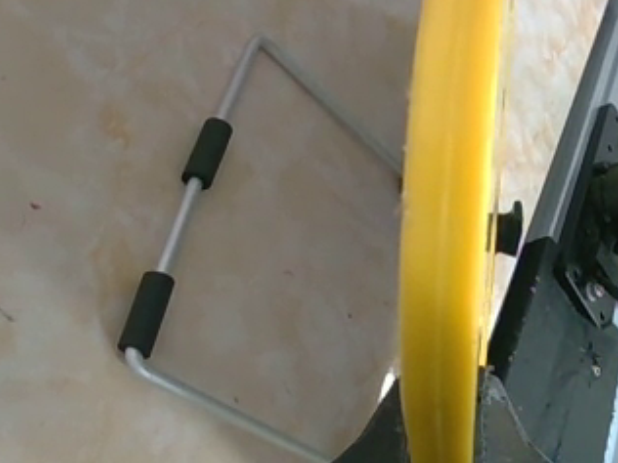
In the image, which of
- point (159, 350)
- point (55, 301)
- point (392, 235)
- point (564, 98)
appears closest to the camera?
point (55, 301)

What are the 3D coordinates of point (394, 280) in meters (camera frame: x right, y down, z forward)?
(0.040, 0.023, 0.352)

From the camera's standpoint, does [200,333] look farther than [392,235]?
No

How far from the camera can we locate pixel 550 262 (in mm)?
465

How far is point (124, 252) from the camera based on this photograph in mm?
255

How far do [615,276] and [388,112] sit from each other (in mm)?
228

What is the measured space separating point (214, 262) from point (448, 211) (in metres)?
0.228

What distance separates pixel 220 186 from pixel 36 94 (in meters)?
0.069

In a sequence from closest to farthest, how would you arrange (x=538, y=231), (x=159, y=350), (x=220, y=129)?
(x=159, y=350) < (x=220, y=129) < (x=538, y=231)

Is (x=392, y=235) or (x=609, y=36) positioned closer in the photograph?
(x=392, y=235)

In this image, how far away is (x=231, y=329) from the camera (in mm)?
279

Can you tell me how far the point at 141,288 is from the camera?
0.250 m

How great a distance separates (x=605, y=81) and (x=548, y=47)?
9.5cm

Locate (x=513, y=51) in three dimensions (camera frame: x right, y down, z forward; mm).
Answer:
(135, -119, 502)

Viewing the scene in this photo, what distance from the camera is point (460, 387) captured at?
6.6cm

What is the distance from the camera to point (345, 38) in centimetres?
36.7

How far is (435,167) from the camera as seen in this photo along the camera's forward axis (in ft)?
0.188

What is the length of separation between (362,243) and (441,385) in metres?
0.277

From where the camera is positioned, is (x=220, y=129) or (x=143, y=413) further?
(x=220, y=129)

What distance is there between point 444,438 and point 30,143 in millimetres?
201

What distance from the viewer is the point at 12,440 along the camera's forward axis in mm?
217

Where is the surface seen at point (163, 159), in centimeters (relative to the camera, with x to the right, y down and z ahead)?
(-4.8, -2.4, 27.6)

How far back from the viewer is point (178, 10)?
0.975ft
